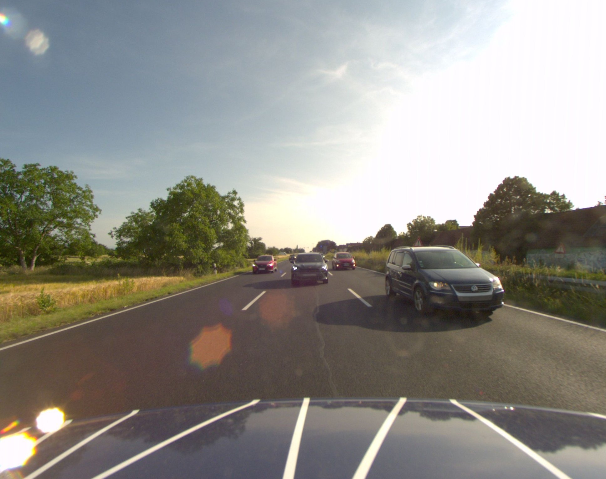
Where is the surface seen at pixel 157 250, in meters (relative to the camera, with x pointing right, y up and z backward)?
(-12.11, -0.99, -23.94)

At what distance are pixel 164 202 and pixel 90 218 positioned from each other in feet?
31.6

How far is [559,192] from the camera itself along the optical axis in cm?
3571

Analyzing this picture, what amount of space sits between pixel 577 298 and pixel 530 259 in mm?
32664

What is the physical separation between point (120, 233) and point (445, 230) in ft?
191

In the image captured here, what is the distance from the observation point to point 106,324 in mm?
7358

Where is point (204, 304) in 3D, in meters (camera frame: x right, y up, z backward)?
(-3.40, -2.28, -9.82)

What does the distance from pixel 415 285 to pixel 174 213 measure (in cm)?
2201

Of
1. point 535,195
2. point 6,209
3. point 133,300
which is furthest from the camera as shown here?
point 535,195

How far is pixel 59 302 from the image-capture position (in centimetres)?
1059

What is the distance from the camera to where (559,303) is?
7.34m

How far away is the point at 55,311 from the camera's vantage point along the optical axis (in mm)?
9955

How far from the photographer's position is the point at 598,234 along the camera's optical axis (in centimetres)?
2577

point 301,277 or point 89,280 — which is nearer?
point 301,277

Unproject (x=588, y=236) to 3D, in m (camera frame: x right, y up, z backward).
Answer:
(27.00, 0.25, -26.66)

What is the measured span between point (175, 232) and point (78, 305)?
1305 centimetres

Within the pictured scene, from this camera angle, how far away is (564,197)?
35.3 meters

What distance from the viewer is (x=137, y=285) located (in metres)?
15.3

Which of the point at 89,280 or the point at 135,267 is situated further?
the point at 135,267

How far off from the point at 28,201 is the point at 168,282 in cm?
1970

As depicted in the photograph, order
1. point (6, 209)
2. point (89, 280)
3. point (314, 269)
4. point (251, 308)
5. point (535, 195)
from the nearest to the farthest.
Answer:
point (251, 308) → point (314, 269) → point (89, 280) → point (6, 209) → point (535, 195)

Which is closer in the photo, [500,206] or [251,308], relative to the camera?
[251,308]

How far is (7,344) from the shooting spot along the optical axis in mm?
5774
